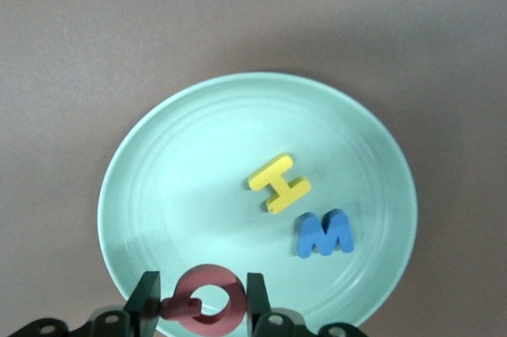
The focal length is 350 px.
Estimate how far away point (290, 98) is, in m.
0.21
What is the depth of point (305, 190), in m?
0.22
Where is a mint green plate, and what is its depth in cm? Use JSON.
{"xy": [178, 207], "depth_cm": 23.9}
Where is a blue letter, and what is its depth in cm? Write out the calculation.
Location: (323, 236)
Edges: (299, 236), (350, 229)
Size in the image = √((350 - 299)² + (236 - 229)²) = 51 px
Actual size ≈ 3.5 cm
Depth = focal length · actual size / size in the image = 350 · 3.5 / 51 = 24.0 cm
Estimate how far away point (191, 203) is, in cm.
23.8
